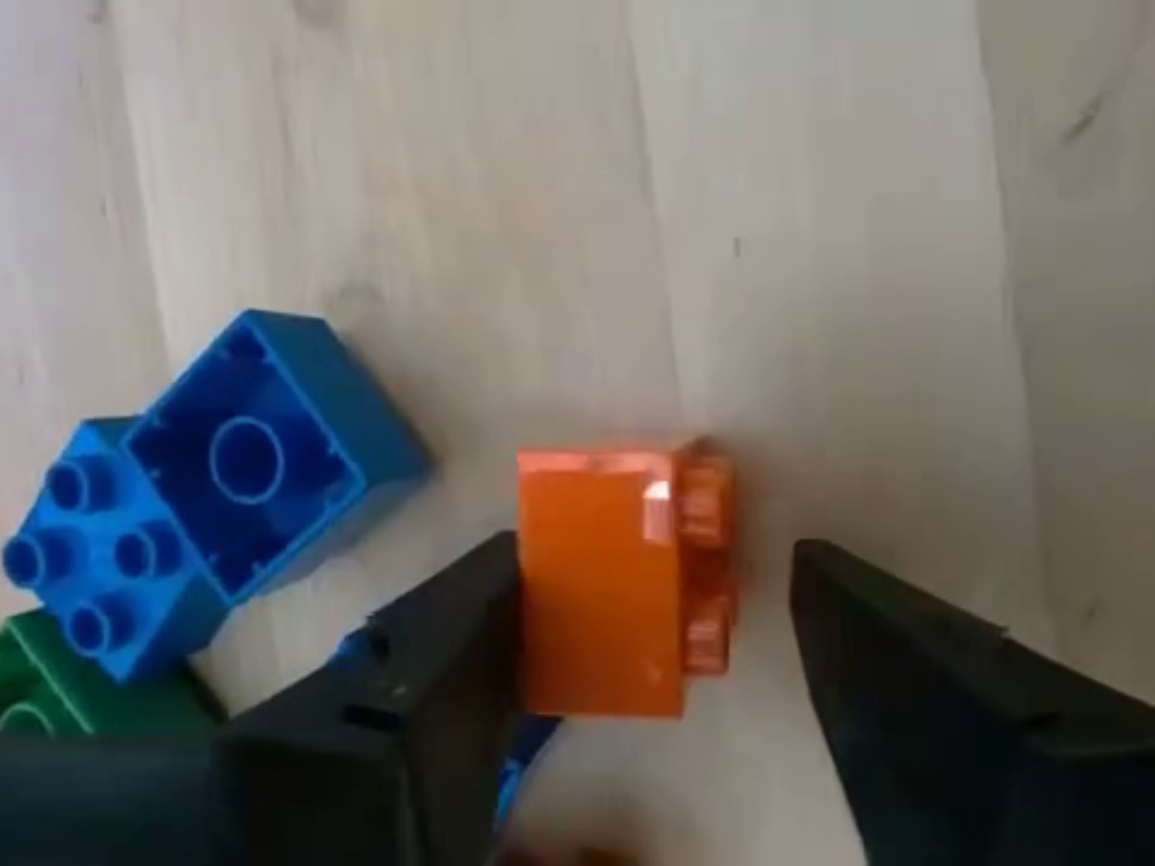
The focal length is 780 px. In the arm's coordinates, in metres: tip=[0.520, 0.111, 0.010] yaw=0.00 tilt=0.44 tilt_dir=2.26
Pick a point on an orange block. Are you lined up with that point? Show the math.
Orange block: at (607, 585)
Going straight down, the gripper lands at: (672, 576)
Offset right in the picture ~ -0.004 m
Offset up in the picture ~ 0.003 m
Picture right, in the arm's axes = (cos(yaw), sin(yaw)) = (cos(0.00), sin(0.00)) = (1.000, 0.000)
Picture up, in the arm's axes = (-sin(yaw), cos(yaw)) = (0.000, 1.000)
Move = offset right * picture right + offset up * picture up = -0.004 * (1.000, 0.000) + 0.003 * (0.000, 1.000) = (-0.004, 0.003) m
New position = tip + move = (0.520, 0.111) + (-0.004, 0.003) = (0.516, 0.114) m
Length of the move = sqrt((-0.004)**2 + 0.003**2) = 0.005 m
Lined up (within 0.02 m)? 0.005 < 0.02, so yes
